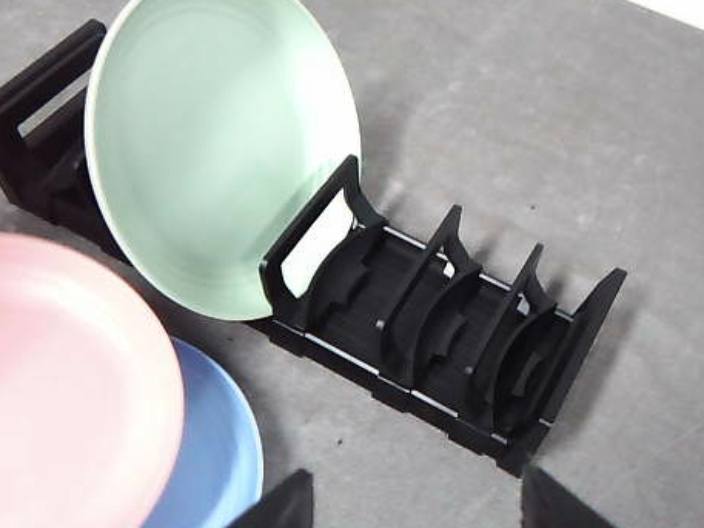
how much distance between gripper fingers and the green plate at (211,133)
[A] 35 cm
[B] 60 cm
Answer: A
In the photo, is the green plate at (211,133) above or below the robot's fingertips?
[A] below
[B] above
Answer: B
